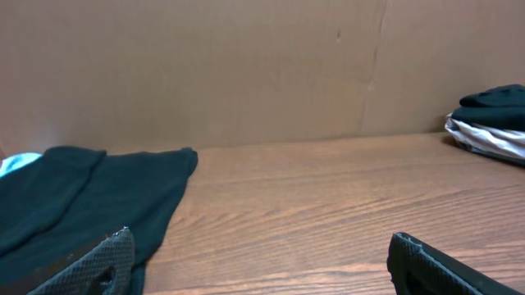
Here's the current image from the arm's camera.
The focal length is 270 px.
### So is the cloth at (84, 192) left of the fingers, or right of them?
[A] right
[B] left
[B] left

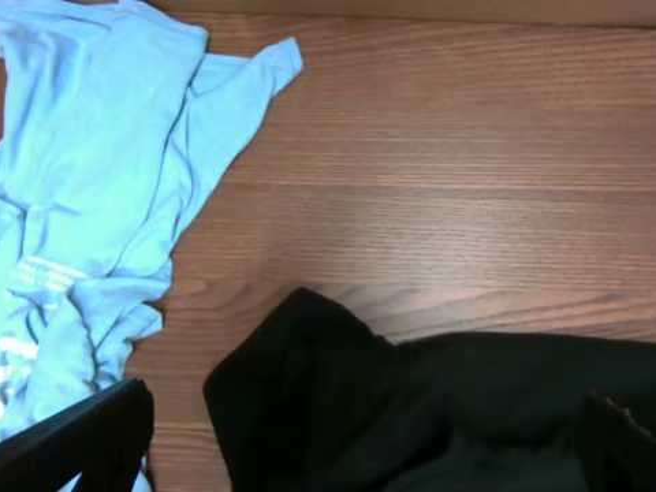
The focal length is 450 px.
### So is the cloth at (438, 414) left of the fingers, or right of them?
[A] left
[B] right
[B] right

